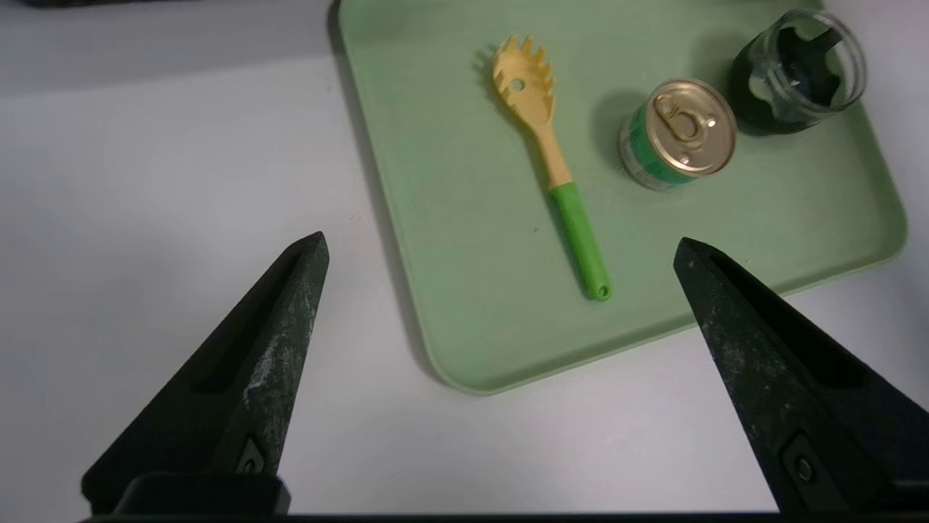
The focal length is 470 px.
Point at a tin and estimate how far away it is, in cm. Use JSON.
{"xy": [678, 129], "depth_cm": 29.2}
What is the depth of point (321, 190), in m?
0.272
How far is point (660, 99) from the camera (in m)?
0.291
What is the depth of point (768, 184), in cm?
34.3
